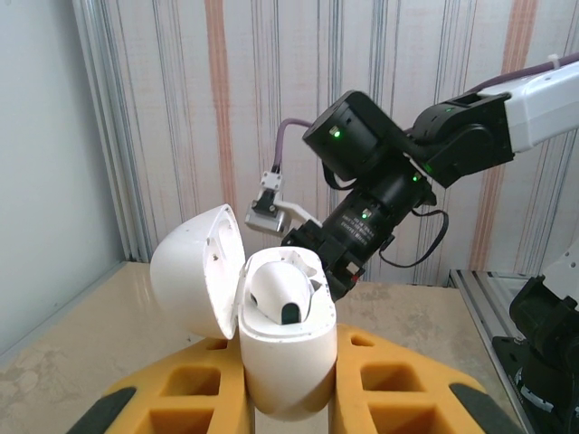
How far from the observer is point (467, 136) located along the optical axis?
29.0 cm

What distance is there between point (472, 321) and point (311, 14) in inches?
23.71

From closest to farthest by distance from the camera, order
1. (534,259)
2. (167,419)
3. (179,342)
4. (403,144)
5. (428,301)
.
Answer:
(167,419), (403,144), (179,342), (428,301), (534,259)

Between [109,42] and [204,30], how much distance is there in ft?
0.680

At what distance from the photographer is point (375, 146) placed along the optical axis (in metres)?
0.314

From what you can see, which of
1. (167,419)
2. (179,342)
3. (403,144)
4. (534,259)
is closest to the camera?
(167,419)

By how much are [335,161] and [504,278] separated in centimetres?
58.4

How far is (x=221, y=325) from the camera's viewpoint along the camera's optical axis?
8.1 cm

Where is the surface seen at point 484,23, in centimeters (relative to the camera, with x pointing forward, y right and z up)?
(58.6, 33.1, 32.2)

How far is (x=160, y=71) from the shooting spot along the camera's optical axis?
714 millimetres

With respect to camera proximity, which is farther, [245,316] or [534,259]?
[534,259]

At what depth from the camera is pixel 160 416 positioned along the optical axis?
2.54 inches

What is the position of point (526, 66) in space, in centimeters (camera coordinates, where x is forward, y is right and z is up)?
(59.5, 40.8, 25.5)

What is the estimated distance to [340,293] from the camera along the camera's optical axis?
0.881 ft

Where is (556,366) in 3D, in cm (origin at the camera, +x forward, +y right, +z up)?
(39.2, 30.2, -16.7)

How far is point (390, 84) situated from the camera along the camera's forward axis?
0.645 metres

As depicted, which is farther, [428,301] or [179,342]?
[428,301]

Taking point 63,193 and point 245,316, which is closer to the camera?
point 245,316

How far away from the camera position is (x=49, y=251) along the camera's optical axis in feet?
2.322

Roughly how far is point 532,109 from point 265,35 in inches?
19.72

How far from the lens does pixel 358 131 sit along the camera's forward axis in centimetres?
30.8

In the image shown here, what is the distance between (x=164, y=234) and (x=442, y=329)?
630mm

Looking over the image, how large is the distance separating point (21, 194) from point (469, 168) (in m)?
0.723
